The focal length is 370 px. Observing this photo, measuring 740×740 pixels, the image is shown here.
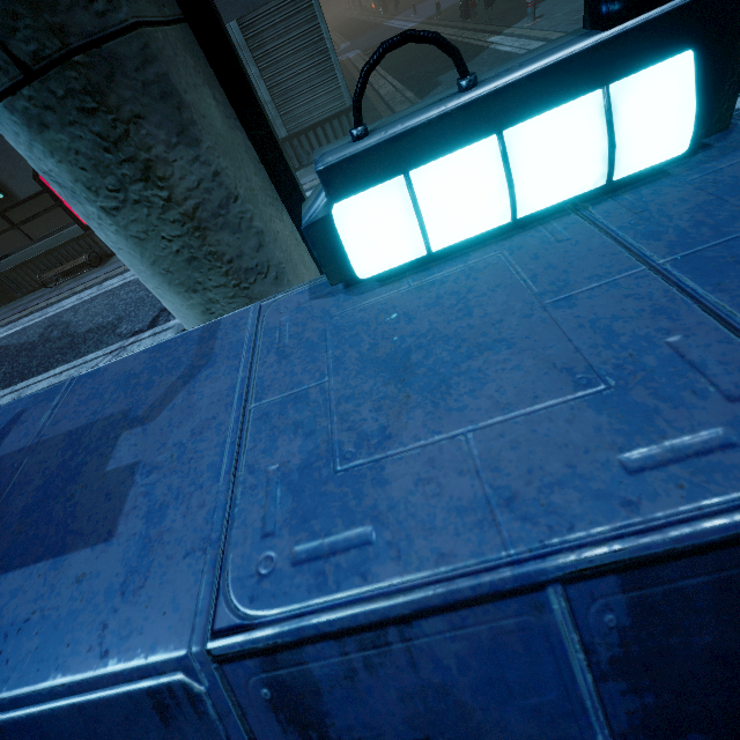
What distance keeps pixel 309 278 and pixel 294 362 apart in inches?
60.6

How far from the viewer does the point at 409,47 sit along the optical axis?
53.5ft

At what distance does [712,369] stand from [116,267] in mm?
11876

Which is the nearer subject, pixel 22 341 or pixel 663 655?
pixel 663 655

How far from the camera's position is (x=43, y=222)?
10.1 m

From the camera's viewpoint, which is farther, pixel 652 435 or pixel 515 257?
pixel 515 257

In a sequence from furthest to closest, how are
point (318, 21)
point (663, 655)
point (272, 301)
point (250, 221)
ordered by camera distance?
1. point (318, 21)
2. point (250, 221)
3. point (272, 301)
4. point (663, 655)

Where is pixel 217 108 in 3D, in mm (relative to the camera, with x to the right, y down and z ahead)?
(-793, -1365, 1929)

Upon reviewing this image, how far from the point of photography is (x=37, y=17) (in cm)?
123

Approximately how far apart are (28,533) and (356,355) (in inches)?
44.1

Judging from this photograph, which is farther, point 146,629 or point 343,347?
point 343,347

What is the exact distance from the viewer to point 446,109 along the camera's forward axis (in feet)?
3.30

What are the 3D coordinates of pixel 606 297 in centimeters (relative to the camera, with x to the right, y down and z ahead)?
(60, -18, 93)

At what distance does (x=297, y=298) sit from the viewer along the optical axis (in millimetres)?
1460

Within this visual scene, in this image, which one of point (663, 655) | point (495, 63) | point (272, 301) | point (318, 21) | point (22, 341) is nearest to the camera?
point (663, 655)

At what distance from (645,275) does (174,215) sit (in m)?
1.84

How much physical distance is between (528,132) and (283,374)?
101 centimetres

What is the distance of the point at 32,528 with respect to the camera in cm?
112

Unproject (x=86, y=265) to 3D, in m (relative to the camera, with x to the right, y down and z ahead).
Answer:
(-8.19, -3.02, 10.67)

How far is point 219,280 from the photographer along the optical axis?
6.42 feet

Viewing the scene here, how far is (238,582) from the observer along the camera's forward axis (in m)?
0.78

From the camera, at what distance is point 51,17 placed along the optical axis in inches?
48.6

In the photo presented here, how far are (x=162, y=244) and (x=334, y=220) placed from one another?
1.10 metres
